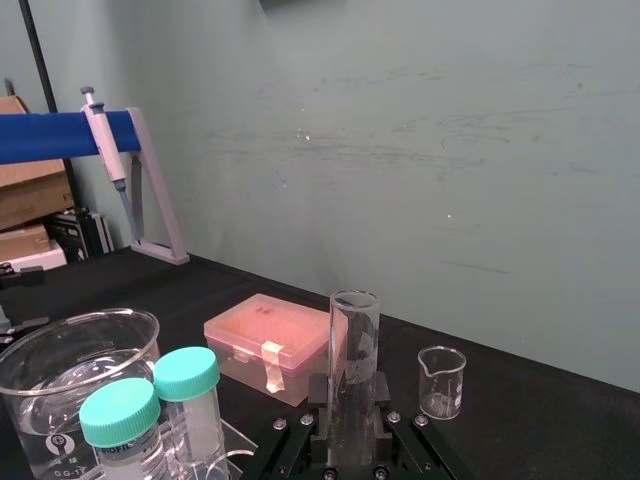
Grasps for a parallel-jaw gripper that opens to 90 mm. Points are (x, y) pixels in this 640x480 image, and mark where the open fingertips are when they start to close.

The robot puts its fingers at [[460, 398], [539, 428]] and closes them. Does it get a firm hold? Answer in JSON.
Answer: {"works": false, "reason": "finger_hits_object"}

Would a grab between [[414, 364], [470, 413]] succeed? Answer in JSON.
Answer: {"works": true}

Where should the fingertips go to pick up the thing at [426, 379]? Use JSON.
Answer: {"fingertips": [[405, 381], [476, 391]]}

